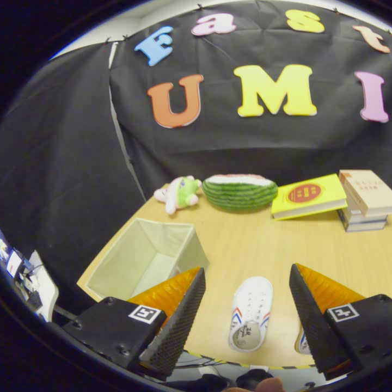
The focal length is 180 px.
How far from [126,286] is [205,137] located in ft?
2.662

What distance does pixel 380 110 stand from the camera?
1.234 ft

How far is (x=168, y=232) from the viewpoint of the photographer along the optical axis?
463 millimetres

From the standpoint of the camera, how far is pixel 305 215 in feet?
1.860

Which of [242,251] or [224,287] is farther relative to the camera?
[242,251]

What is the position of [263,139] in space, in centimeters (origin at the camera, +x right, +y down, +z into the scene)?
(29.4, -30.7, 74.3)

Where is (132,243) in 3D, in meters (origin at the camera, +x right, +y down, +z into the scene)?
(-0.187, 0.147, 0.470)

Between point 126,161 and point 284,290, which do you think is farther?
point 126,161

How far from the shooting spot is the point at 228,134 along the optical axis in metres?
0.811

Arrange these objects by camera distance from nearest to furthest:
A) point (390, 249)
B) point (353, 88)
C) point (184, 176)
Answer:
point (390, 249) → point (353, 88) → point (184, 176)

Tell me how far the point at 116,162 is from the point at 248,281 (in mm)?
1120

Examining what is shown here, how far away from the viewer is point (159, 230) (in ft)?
1.555

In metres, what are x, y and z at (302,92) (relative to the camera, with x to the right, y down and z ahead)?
(0.411, -0.532, 0.550)

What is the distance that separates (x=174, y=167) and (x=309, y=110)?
80.4 cm

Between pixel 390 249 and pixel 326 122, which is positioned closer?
pixel 390 249

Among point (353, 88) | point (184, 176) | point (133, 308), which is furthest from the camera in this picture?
point (184, 176)

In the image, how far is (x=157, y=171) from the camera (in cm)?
115.1

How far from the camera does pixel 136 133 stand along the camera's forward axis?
1044 millimetres

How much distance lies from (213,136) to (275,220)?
1.828 feet

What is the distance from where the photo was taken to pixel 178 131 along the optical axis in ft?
3.041

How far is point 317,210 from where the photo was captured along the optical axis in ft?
1.590

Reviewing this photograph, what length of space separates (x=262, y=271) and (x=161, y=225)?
30.0cm

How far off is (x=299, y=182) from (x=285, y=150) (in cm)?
19.6
